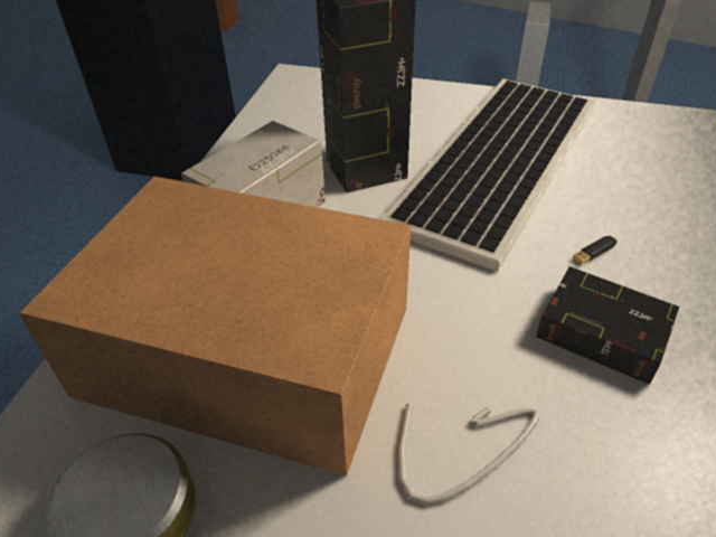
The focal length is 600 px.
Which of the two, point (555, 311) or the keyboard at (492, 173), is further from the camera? The keyboard at (492, 173).
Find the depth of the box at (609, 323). 48.2 centimeters.
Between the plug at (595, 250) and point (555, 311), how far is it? 11.9 centimeters.
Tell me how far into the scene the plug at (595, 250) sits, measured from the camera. 57.5 centimeters.
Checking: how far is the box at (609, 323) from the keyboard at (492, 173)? 23.6 centimeters.
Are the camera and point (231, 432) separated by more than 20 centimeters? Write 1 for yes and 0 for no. 1
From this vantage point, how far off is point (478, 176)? 65.4 centimeters.
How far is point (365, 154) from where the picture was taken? 63.8 centimeters.
